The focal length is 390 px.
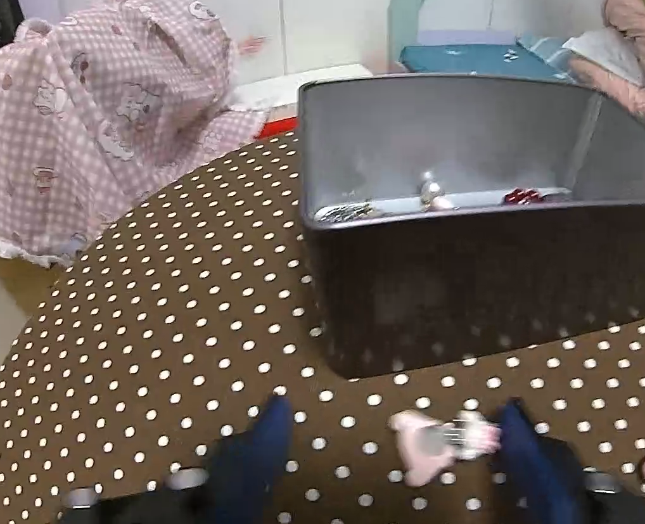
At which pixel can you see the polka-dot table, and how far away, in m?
(142, 380), 0.140 m

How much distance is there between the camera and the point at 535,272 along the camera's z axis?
0.097 meters

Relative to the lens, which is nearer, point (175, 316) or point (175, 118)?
point (175, 316)

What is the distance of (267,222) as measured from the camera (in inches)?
7.65

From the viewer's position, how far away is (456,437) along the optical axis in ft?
0.349

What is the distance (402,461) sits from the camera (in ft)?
0.350

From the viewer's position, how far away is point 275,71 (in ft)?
4.167

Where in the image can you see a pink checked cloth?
(78,114)

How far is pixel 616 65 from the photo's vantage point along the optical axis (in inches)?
34.64

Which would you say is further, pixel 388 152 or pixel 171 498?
pixel 388 152

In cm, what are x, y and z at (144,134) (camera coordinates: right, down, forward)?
(-38.9, -27.8, 74.5)

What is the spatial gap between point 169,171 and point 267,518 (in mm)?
901

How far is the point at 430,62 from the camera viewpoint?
1127mm

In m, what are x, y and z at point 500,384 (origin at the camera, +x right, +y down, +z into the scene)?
(0.061, 0.042, 0.120)

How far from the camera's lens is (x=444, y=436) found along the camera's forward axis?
0.108 metres

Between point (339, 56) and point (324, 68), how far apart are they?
2.76 inches

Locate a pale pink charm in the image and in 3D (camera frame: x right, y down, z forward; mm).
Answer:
[440,447], at (35, 57, 106)

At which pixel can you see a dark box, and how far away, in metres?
(497, 272), 0.096 metres

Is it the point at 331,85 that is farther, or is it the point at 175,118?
the point at 175,118

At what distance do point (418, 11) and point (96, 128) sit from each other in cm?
114.0

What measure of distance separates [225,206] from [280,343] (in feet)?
0.318
